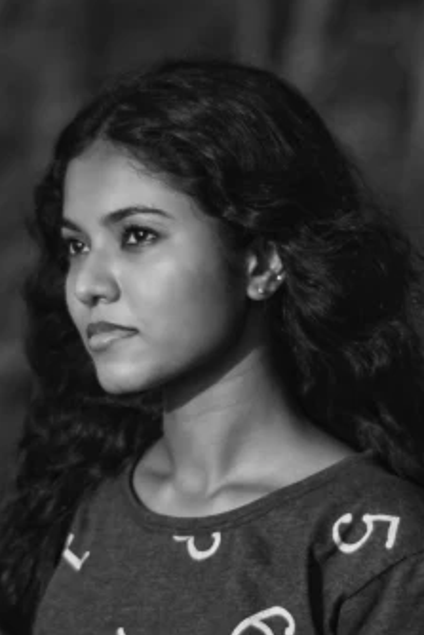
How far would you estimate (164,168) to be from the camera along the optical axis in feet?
5.94

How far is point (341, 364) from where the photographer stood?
6.26 ft

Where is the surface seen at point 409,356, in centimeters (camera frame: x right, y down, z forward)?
(25, 5, 196)

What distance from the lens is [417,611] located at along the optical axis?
5.23 feet

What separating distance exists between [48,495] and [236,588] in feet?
1.48

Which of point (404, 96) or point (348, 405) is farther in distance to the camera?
point (404, 96)

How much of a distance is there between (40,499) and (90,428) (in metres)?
0.13

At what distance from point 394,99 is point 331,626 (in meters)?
8.22

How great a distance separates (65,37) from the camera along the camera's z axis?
7879mm

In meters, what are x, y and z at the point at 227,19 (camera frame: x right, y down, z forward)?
(0.11, -2.31, 11.96)

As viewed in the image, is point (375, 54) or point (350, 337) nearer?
point (350, 337)

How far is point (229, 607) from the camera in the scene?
1.66 m

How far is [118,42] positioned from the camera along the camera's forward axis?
1160 centimetres

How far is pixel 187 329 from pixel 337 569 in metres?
0.35

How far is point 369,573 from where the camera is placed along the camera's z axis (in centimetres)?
161

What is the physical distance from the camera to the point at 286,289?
191 centimetres

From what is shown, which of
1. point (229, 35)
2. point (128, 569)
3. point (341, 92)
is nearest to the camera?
point (128, 569)

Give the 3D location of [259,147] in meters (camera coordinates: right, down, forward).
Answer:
(0.06, -0.20, 1.83)

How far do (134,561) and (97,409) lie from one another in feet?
1.28

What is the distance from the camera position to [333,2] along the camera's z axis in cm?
993

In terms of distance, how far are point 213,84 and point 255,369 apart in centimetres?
35

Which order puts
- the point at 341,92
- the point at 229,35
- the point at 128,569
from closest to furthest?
the point at 128,569
the point at 341,92
the point at 229,35

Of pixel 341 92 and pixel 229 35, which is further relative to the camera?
pixel 229 35
